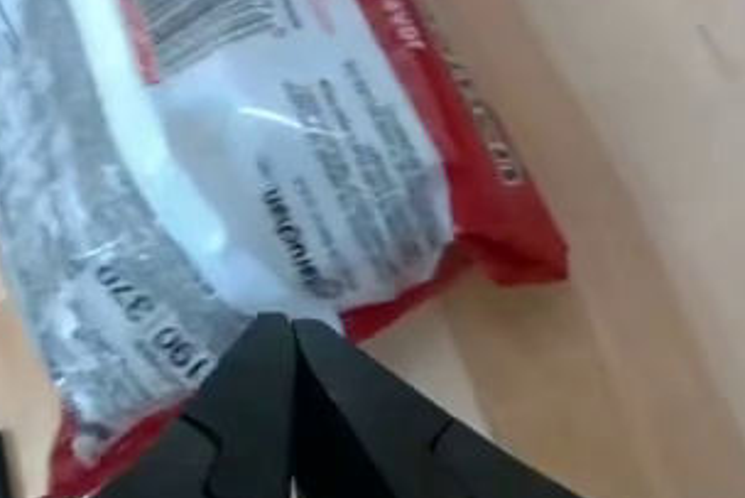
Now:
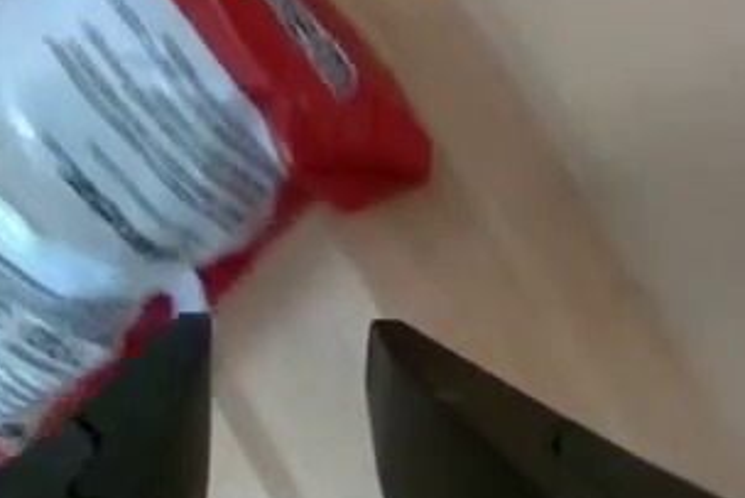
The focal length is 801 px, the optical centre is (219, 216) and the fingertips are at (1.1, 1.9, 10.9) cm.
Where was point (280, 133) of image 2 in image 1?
[456, 206]
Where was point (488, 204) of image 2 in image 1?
[596, 319]
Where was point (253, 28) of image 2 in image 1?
[454, 116]
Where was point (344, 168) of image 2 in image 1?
[502, 246]
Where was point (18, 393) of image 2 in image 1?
[127, 393]
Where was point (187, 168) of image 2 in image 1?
[373, 214]
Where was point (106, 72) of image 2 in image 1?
[330, 120]
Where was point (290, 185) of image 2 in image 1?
[454, 249]
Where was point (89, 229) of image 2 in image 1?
[269, 247]
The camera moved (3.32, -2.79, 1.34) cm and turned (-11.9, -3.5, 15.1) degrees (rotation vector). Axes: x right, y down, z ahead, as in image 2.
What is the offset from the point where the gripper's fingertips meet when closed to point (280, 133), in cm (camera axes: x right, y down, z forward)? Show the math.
In image 1: (456, 206)
Lens distortion: small
Corrected for the turn = (456, 206) rotated by (11.9, 3.5, -15.1) degrees = (485, -36)
Shift in x = 485 − 280 = 205 px
Pixels from centre = 485 − 219 = 266 px
Depth = (focal length × move right − pixels from centre × move ahead) / shift = (801 × 3.32 − 266 × 1.34) / 205 = (2659.32 − 356.44) / 205 = 2302.88 / 205 = 11.2 cm
Right of the camera = (x − centre x) × depth / focal length = (280 − 219) × 11.2 / 801 = 0.9 cm
Down from the camera = (y − centre y) × depth / focal length = (133 − 216) × 11.2 / 801 = -1.2 cm
From the fingertips = (right, down, depth) − fingertips = (0.9, -1.2, 11.2) − (1.1, 1.9, 10.9) = (-0.2, -3.1, 0.3) cm
Is that point where the fingertips would close? no
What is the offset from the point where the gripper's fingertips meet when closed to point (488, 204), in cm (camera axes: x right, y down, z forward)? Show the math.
In image 1: (596, 319)
Lens distortion: small
Corrected for the turn = (596, 319) rotated by (11.9, 3.5, -15.1) degrees = (653, 42)
Shift in x = 653 − 488 = 165 px
Pixels from centre = 653 − 219 = 434 px
Depth = (focal length × move right − pixels from centre × move ahead) / shift = (801 × 3.32 − 434 × 1.34) / 165 = (2659.32 − 581.56) / 165 = 2077.76 / 165 = 12.6 cm
Right of the camera = (x − centre x) × depth / focal length = (488 − 219) × 12.6 / 801 = 4.2 cm
Down from the camera = (y − centre y) × depth / focal length = (204 − 216) × 12.6 / 801 = -0.2 cm
From the fingertips = (right, down, depth) − fingertips = (4.2, -0.2, 12.6) − (1.1, 1.9, 10.9) = (3.1, -2.1, 1.7) cm
Is that point where the fingertips would close? no
